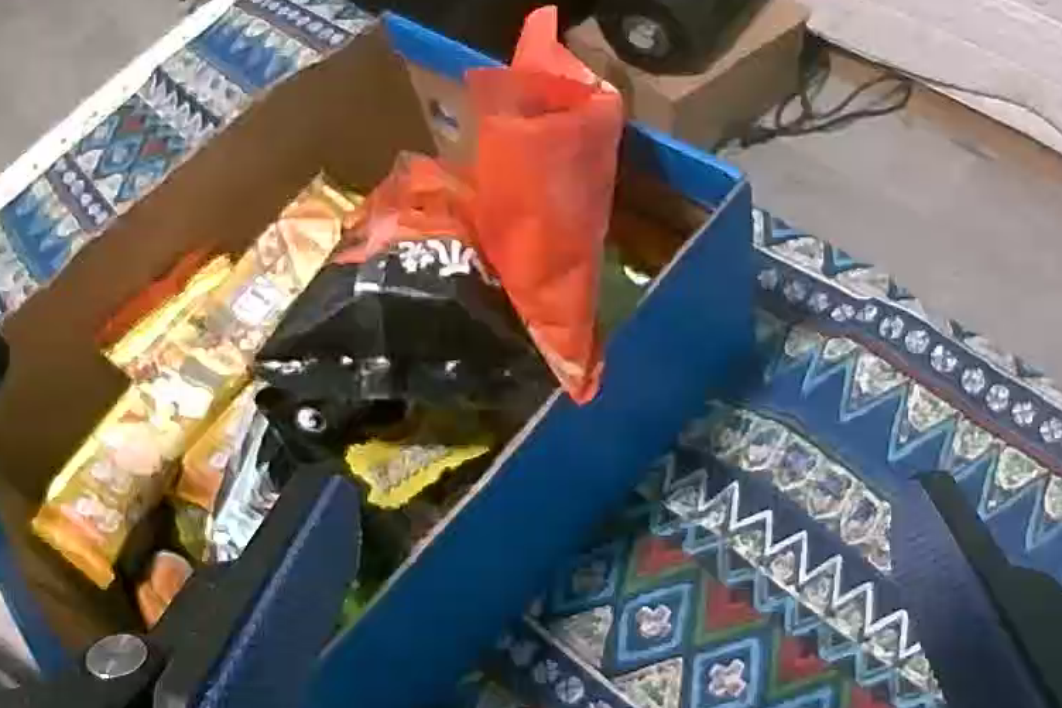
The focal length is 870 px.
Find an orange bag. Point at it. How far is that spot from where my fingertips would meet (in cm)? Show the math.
Where the fingertips would meet: at (629, 503), depth ≈ 12.9 cm
Orange bag: at (545, 122), depth ≈ 24.8 cm
Ahead = object depth - fingertip depth = 24.8 - 12.9 = 11.9 cm
Right of the fingertips ≈ -2.3 cm
Down from the fingertips ≈ -7.7 cm
Straight-line distance = sqrt(ahead^2 + right^2 + down^2) = sqrt(11.9^2 + (-2.3)^2 + (-7.7)^2) = 14.4 cm
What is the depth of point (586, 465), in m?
0.307
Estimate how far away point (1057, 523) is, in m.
0.322
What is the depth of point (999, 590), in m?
0.084
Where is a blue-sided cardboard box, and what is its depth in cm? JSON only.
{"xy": [389, 96], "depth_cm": 44.5}
